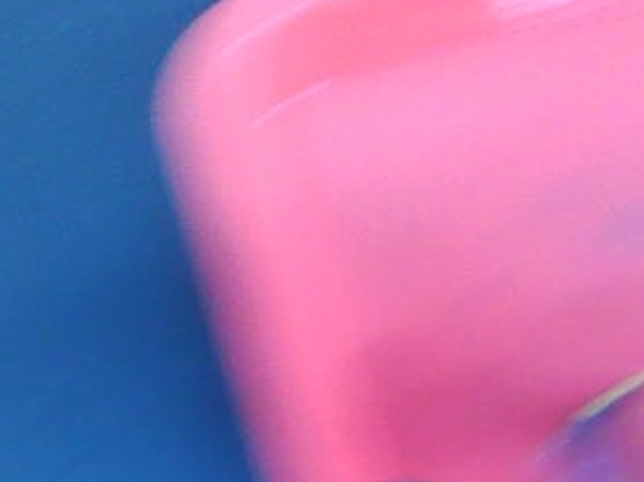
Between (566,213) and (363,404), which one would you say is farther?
(566,213)

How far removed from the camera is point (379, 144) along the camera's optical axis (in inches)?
13.31

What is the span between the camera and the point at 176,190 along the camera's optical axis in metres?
0.33

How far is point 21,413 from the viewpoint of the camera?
31.1 cm

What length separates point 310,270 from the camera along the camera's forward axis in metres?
0.32

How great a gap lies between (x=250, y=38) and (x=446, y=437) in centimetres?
12.0

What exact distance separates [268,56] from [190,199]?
0.153ft

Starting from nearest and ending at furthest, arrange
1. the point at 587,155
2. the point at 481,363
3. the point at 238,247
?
1. the point at 238,247
2. the point at 481,363
3. the point at 587,155

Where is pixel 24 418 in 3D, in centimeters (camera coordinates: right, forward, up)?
(-8.3, 31.1, -5.0)

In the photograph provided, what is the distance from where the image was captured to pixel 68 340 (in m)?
0.32

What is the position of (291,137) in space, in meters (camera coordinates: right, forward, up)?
(-0.009, 0.337, 0.030)

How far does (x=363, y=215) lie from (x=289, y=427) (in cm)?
7.6

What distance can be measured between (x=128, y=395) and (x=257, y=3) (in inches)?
4.52

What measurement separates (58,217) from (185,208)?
38 millimetres

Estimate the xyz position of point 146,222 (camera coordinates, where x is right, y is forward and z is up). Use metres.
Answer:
(-0.051, 0.331, 0.006)

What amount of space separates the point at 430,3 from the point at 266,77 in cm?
5.0

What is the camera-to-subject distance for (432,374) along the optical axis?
1.030 ft

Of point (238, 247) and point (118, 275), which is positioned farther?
point (118, 275)

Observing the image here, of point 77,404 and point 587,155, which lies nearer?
point 77,404

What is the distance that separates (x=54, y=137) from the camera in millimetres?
340

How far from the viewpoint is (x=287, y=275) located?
1.055 feet

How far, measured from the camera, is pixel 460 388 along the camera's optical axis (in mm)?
312

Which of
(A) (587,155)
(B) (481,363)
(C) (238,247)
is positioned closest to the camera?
(C) (238,247)
